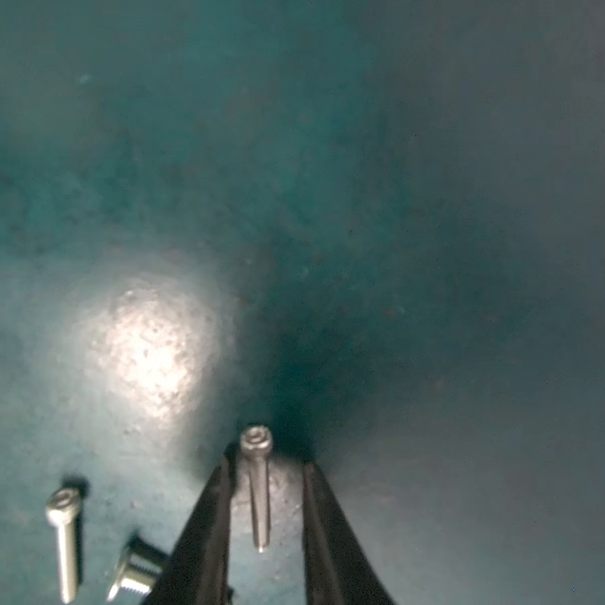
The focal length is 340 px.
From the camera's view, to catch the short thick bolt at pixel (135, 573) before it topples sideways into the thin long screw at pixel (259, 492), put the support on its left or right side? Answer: right
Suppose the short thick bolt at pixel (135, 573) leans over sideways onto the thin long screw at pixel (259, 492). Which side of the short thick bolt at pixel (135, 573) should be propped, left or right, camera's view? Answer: right
